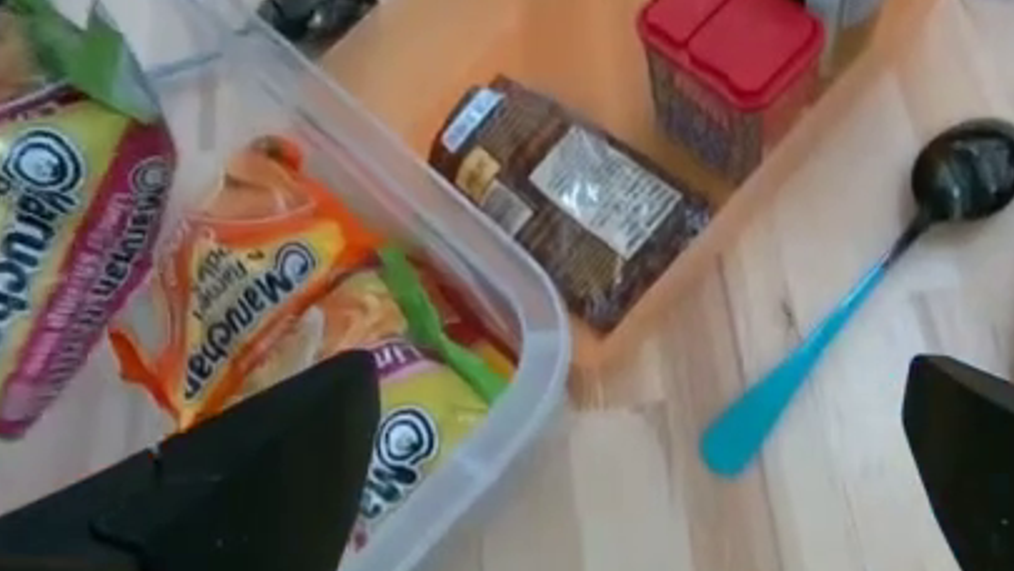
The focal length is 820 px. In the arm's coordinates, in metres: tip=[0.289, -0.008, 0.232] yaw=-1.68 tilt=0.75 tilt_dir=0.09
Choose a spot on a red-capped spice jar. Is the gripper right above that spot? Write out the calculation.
Red-capped spice jar: pixel (732, 53)
Spot straight below the gripper: (703, 505)
Gap right in the image ≈ 0.022 m
Gap up in the image ≈ 0.156 m
Image right, in the arm's axes = (cos(yaw), sin(yaw)) = (cos(-1.68), sin(-1.68)) = (-0.109, -0.994)
Image up, in the arm's axes = (-sin(yaw), cos(yaw)) = (0.994, -0.109)
Move = gap right × image right + gap up × image up = 0.022 × (-0.109, -0.994) + 0.156 × (0.994, -0.109) = (0.153, -0.039) m
Target = tip + move = (0.289, -0.008) + (0.153, -0.039) = (0.442, -0.047) m
Distance to move = √(0.153² + (-0.039)²) = 0.158 m
Lined up (within 0.02 m)? 0.158 ≥ 0.02, so no
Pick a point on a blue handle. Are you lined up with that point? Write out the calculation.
Blue handle: pixel (777, 399)
Spot straight below the gripper: (703, 505)
Gap right in the image ≈ 0.033 m
Gap up in the image ≈ 0.041 m
Image right, in the arm's axes = (cos(yaw), sin(yaw)) = (cos(-1.68), sin(-1.68)) = (-0.109, -0.994)
Image up, in the arm's axes = (-sin(yaw), cos(yaw)) = (0.994, -0.109)
Move = gap right × image right + gap up × image up = 0.033 × (-0.109, -0.994) + 0.041 × (0.994, -0.109) = (0.037, -0.037) m
Target = tip + move = (0.289, -0.008) + (0.037, -0.037) = (0.326, -0.045) m
Distance to move = √(0.037² + (-0.037)²) = 0.052 m
Lined up (within 0.02 m)? 0.052 ≥ 0.02, so no
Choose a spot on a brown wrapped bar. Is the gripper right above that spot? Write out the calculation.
Brown wrapped bar: pixel (569, 196)
Spot straight below the gripper: (703, 505)
Gap right in the image ≈ -0.053 m
Gap up in the image ≈ 0.137 m
Image right, in the arm's axes = (cos(yaw), sin(yaw)) = (cos(-1.68), sin(-1.68)) = (-0.109, -0.994)
Image up, in the arm's axes = (-sin(yaw), cos(yaw)) = (0.994, -0.109)
Move = gap right × image right + gap up × image up = -0.053 × (-0.109, -0.994) + 0.137 × (0.994, -0.109) = (0.142, 0.038) m
Target = tip + move = (0.289, -0.008) + (0.142, 0.038) = (0.431, 0.030) m
Distance to move = √(0.142² + 0.038²) = 0.147 m
Lined up (within 0.02 m)? 0.147 ≥ 0.02, so no
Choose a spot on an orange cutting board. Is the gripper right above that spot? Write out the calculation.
Orange cutting board: pixel (594, 43)
Spot straight below the gripper: (703, 505)
Gap right in the image ≈ -0.042 m
Gap up in the image ≈ 0.227 m
Image right, in the arm's axes = (cos(yaw), sin(yaw)) = (cos(-1.68), sin(-1.68)) = (-0.109, -0.994)
Image up, in the arm's axes = (-sin(yaw), cos(yaw)) = (0.994, -0.109)
Move = gap right × image right + gap up × image up = -0.042 × (-0.109, -0.994) + 0.227 × (0.994, -0.109) = (0.230, 0.017) m
Target = tip + move = (0.289, -0.008) + (0.230, 0.017) = (0.519, 0.009) m
Distance to move = √(0.230² + 0.017²) = 0.231 m
Lined up (within 0.02 m)? 0.231 ≥ 0.02, so no
